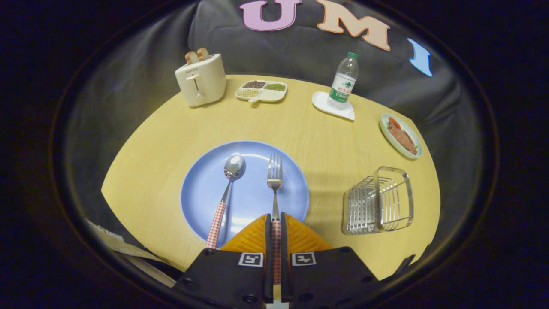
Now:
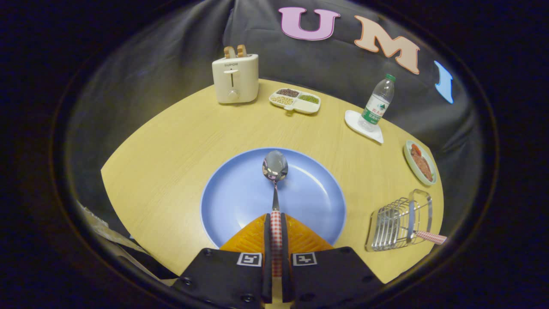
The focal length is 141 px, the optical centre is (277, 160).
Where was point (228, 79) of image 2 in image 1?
[192, 84]
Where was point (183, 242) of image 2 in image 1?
[177, 237]
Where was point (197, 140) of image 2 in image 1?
[174, 146]
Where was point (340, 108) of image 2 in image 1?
[308, 91]
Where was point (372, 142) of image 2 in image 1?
[342, 120]
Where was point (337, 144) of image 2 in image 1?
[303, 128]
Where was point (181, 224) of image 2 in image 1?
[173, 221]
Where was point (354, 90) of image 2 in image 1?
[322, 71]
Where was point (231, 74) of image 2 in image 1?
[194, 79]
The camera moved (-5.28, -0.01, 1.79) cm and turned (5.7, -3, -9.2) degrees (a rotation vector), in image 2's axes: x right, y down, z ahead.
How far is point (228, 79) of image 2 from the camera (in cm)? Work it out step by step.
In image 1: (192, 84)
Lens distortion: too large to triangulate
Depth: about 31.2 cm
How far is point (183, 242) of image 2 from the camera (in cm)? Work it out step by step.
In image 1: (177, 237)
Lens distortion: too large to triangulate
Depth: about 14.9 cm
